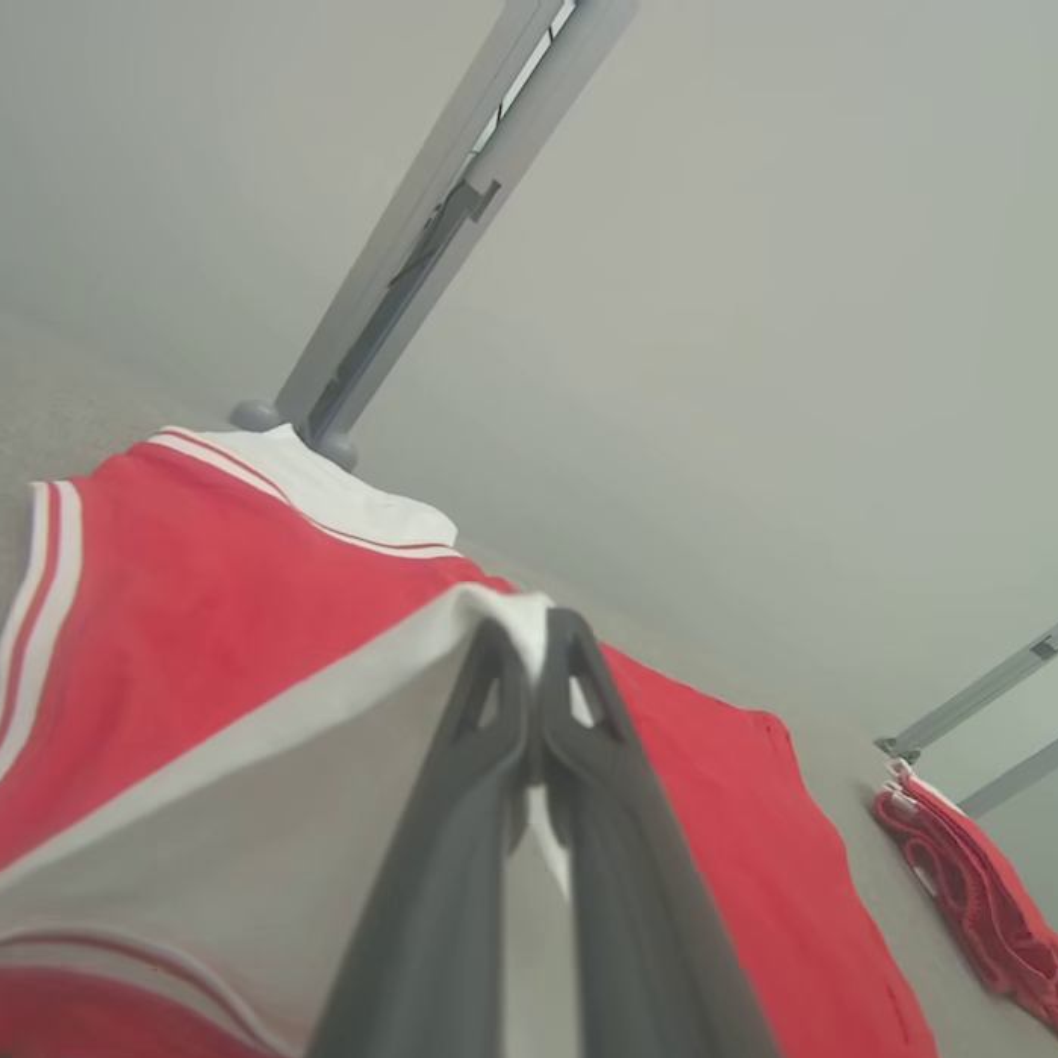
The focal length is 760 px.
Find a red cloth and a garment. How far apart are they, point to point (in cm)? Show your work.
Red cloth: at (1033, 966), depth: about 42.6 cm
Garment: at (91, 921), depth: about 14.5 cm
Difference across the image: about 41.5 cm
Depth difference = 42.6 - 14.5 = 28.1 cm
Total distance = sqrt(difference across the image^2 + depth difference^2) = sqrt(41.5^2 + 28.1^2) = 50.1 cm
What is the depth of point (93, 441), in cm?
29.5
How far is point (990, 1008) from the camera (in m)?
0.416
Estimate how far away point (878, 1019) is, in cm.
32.5
